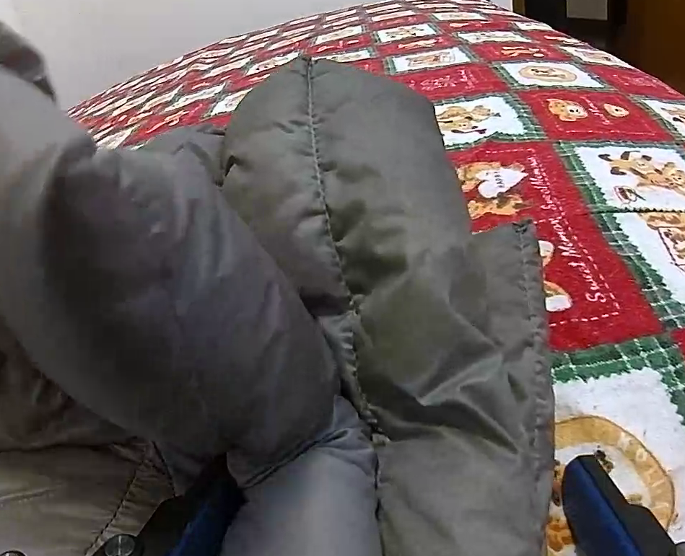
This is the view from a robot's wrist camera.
Q: Camera distance of the spot at pixel [651, 141] in cm? Digits only.
A: 21.7
Q: Range to the spot at pixel [475, 213] in cm? Digits only.
A: 18.9
Q: Camera-to-spot at pixel [529, 37] range in cm? Digits only.
A: 44.5
